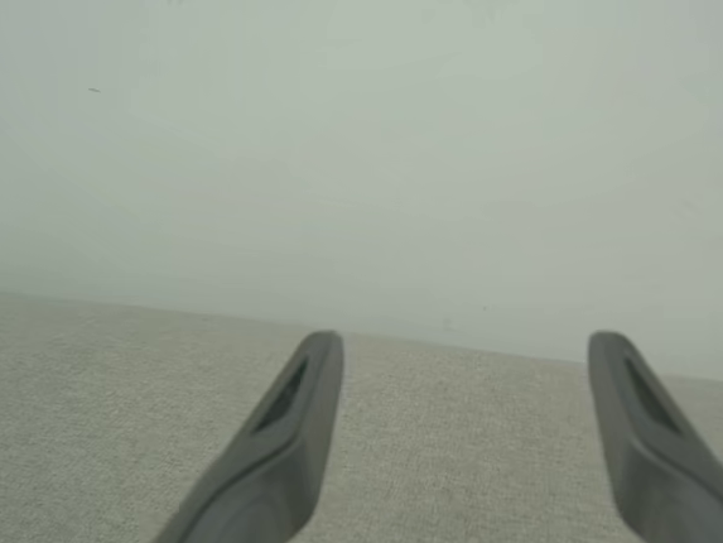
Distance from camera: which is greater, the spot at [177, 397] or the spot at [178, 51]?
the spot at [178, 51]
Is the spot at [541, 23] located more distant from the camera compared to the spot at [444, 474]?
yes
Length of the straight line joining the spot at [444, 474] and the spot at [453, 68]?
380 mm
